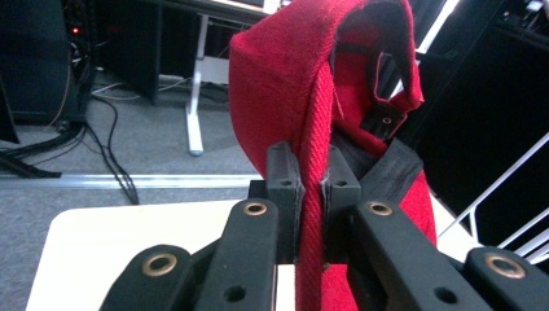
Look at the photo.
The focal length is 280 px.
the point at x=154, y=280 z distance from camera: 5.3 cm
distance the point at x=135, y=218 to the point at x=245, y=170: 105.2 cm
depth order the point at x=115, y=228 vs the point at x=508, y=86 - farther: the point at x=508, y=86
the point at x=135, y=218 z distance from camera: 43.8 cm
